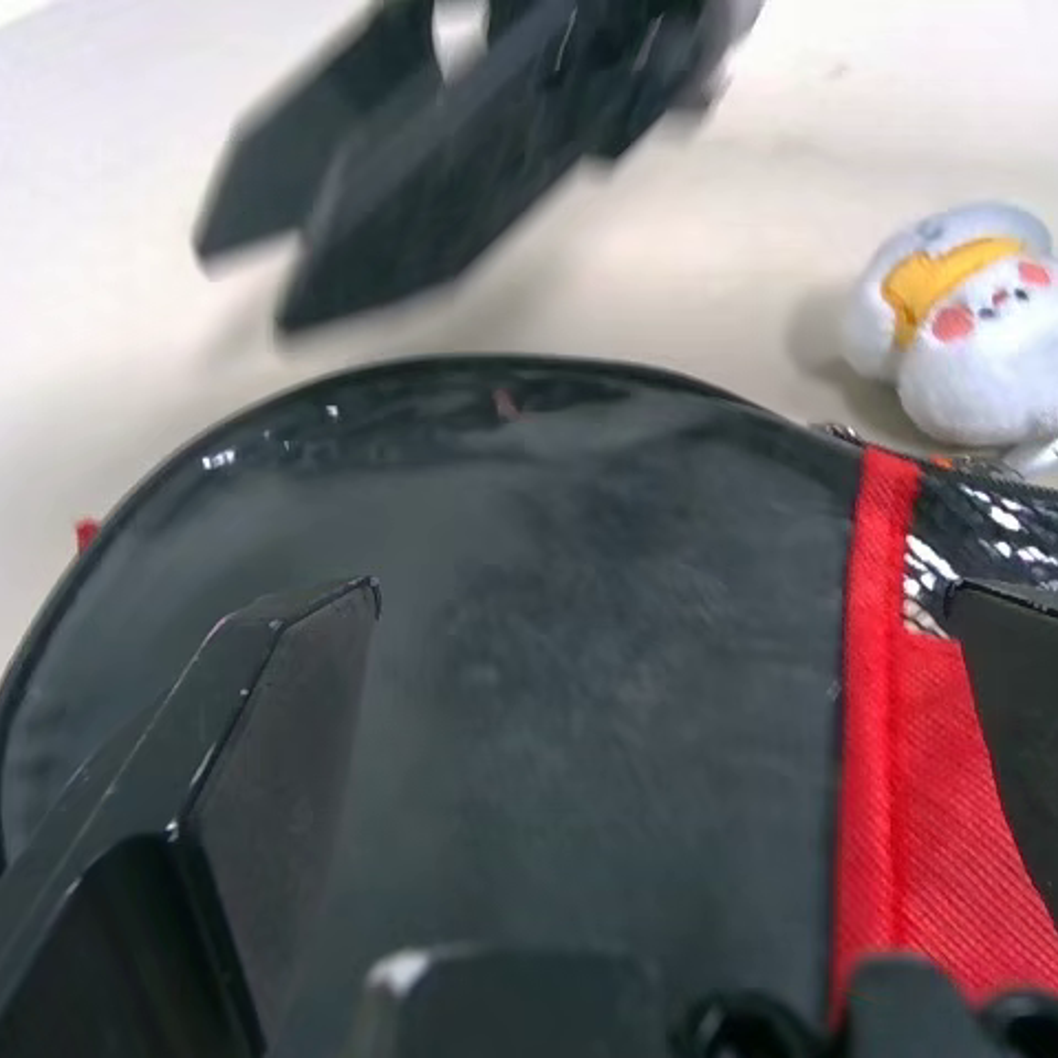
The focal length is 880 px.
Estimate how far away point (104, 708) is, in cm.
17.0
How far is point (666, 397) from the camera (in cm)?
21.4
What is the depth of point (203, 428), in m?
0.25
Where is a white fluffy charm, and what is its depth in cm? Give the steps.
Position in the image: (988, 331)
Edges: (913, 417), (1056, 259)
Apparent span = sqrt((1056 - 913)^2 + (417 - 259)^2) = 213 px
True span ≈ 4.9 cm
Depth = focal length * true span / apparent span = 880 * 4.9 / 213 = 20.2 cm
